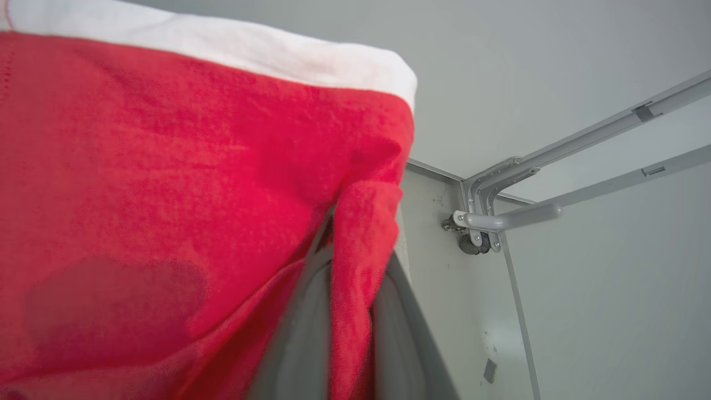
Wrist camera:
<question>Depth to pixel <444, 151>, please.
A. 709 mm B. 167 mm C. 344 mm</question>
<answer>A</answer>
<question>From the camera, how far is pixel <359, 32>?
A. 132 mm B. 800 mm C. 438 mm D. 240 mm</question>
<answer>C</answer>
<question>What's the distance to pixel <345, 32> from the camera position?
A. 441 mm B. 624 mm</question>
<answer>A</answer>
